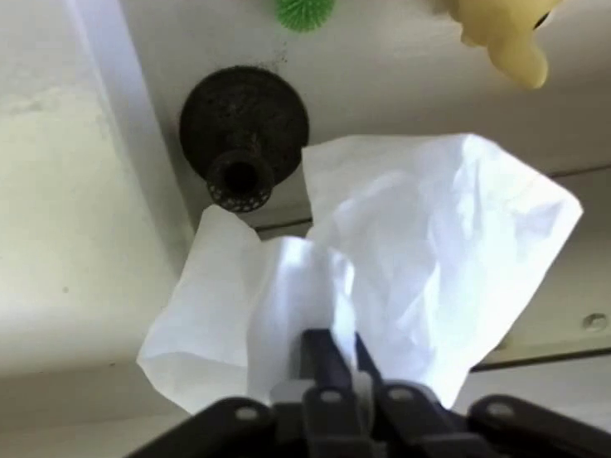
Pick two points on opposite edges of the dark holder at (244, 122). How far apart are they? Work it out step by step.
Real size: about 9.3 cm
Edge pixels: (193, 167), (300, 98)
Apparent size = sqrt((300 - 193)^2 + (167 - 98)^2) = 127 px
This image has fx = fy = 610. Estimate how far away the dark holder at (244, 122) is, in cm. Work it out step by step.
Distance from the camera = focal length * real size / apparent size = 610 * 9.3 / 127 = 44.7 cm
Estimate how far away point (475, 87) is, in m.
0.422
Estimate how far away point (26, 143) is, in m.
0.238
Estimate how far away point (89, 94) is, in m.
0.225
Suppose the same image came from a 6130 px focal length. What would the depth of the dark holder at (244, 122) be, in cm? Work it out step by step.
Distance from the camera = focal length * real size / apparent size = 6130 * 9.3 / 127 = 448.9 cm
